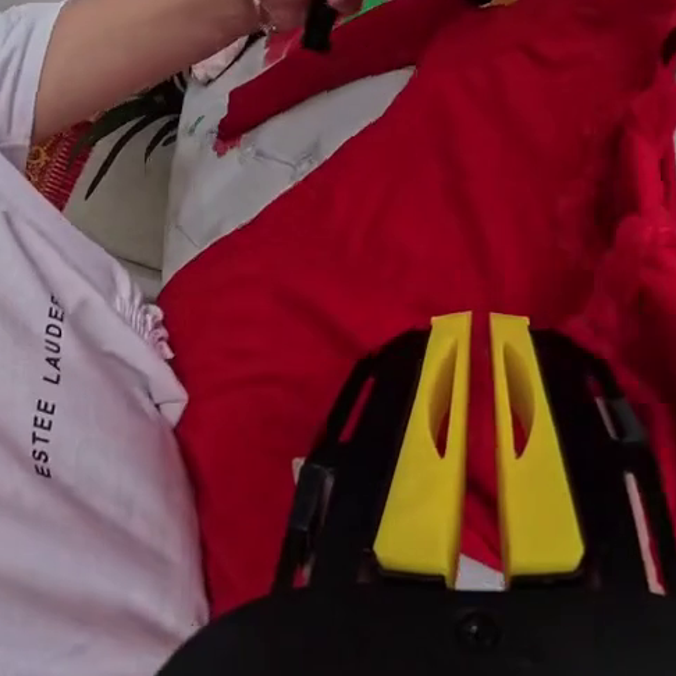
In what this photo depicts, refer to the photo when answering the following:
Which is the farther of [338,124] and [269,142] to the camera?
[269,142]

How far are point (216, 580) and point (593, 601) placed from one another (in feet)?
1.220

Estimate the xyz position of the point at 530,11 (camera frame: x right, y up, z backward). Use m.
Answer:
(0.132, 0.262, -0.216)

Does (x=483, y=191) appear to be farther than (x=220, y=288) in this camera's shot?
No

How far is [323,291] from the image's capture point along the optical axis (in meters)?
0.294

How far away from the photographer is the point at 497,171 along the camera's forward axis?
218 millimetres

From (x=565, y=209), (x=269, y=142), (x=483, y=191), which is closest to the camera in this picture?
(x=565, y=209)

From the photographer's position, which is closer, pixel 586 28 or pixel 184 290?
pixel 586 28

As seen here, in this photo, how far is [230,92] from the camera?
1.626ft

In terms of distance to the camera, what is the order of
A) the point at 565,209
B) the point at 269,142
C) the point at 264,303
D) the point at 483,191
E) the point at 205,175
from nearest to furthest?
the point at 565,209
the point at 483,191
the point at 264,303
the point at 269,142
the point at 205,175

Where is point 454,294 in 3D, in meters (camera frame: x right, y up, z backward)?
(0.068, 0.026, -0.221)

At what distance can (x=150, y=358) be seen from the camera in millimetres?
375

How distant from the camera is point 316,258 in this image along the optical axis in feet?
1.006

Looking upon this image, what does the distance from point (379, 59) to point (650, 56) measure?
0.814 ft

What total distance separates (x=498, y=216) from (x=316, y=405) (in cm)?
17.7

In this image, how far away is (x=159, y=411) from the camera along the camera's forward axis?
1.263ft

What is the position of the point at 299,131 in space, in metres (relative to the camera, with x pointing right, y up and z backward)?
(-0.051, 0.214, -0.385)

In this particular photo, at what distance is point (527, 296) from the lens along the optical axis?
7.56 inches

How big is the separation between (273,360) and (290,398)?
0.119 ft

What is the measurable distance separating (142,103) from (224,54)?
86.7 centimetres

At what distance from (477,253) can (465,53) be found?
18.0 centimetres

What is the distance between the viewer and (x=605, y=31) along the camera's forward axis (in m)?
0.176

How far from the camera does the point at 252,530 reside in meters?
0.303
